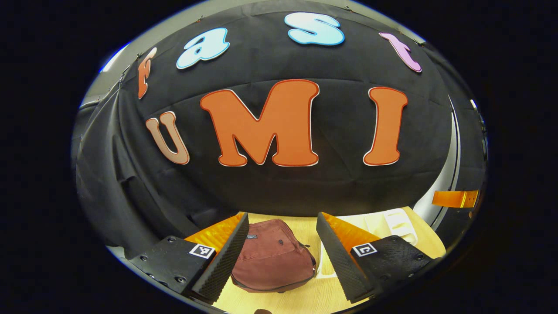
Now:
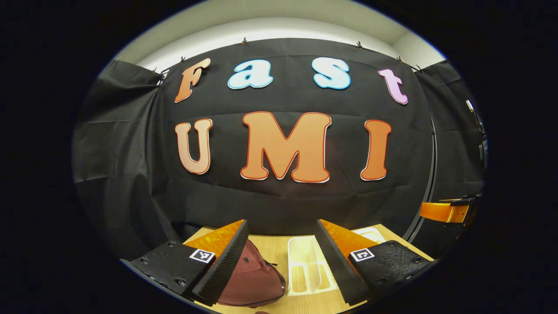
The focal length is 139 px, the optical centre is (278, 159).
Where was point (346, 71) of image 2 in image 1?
[336, 27]
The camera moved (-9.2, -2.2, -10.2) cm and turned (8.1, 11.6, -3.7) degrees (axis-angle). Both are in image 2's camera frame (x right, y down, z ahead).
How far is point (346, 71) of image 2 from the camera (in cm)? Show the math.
Match in image 1: (336, 27)
Lens distortion: too large to triangulate
Depth by eye: about 35.4 cm
